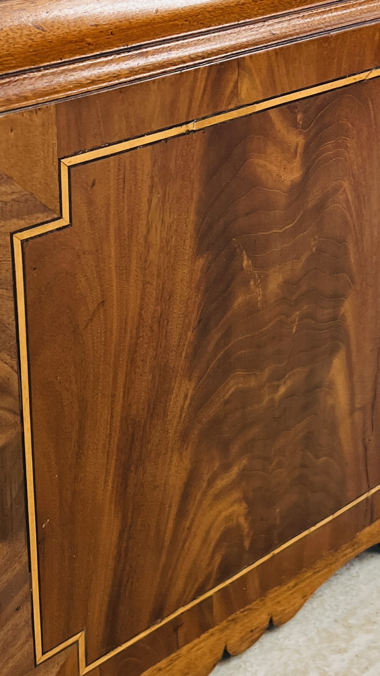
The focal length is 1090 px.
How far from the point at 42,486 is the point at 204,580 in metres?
0.34

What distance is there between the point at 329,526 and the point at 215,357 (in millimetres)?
417

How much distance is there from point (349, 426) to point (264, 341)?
264 mm

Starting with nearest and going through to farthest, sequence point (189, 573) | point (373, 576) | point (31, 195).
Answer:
1. point (31, 195)
2. point (189, 573)
3. point (373, 576)

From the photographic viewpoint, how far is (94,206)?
1020 millimetres

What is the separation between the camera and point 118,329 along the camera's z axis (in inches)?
43.5

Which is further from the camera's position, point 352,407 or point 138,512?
point 352,407

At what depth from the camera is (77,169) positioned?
0.99 meters

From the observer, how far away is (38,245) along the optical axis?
3.25 feet

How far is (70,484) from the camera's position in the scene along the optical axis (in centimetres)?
114

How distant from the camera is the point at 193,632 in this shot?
4.57 ft

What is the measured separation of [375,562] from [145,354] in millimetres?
698

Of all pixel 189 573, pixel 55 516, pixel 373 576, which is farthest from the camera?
pixel 373 576

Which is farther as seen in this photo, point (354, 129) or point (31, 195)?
point (354, 129)

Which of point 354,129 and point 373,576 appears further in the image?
point 373,576

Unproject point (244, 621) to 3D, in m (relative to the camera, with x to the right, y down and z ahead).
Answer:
(0.07, 0.37, 1.47)

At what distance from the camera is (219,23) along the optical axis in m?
1.09

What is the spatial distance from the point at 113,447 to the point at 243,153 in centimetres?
34

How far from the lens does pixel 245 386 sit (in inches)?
51.0

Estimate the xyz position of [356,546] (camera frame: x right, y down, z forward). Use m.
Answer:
(0.24, 0.30, 1.61)

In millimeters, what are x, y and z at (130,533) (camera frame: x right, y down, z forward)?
(-67, 216, 1233)

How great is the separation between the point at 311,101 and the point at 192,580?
1.94ft

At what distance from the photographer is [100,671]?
1.29 meters
